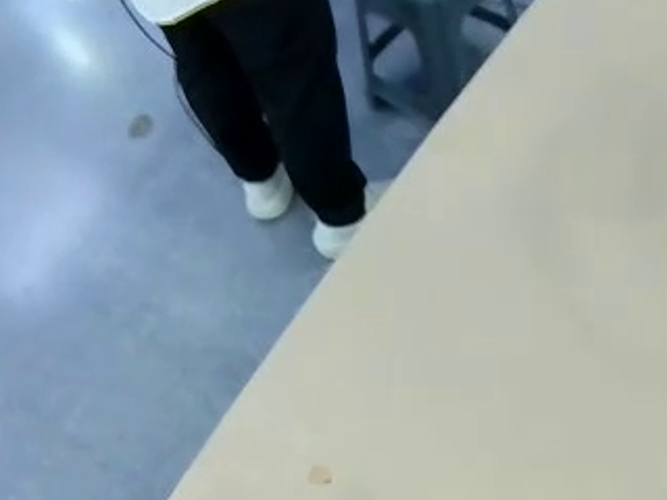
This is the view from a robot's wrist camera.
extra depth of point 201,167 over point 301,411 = 1.404m
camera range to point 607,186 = 0.642m
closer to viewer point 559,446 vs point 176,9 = Point 559,446
